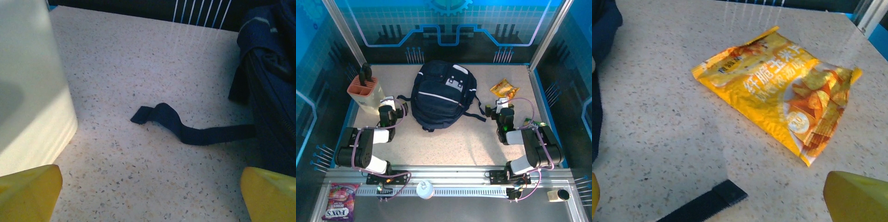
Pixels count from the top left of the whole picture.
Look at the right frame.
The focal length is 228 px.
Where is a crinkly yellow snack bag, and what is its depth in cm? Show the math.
Location: (782, 98)
Opposite edges: (741, 45), (839, 121)
Size in the image = sqrt((839 - 741)**2 + (121 - 45)**2) = 124 px
Physical size ~ 12.9 cm
Distance = focal length * physical size / size in the image = 228 * 12.9 / 124 = 23.7 cm
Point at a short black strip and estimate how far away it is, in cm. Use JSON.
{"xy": [689, 210], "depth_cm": 16.0}
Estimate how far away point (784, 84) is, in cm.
22.5
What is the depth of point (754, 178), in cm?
18.3
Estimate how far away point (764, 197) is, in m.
0.173
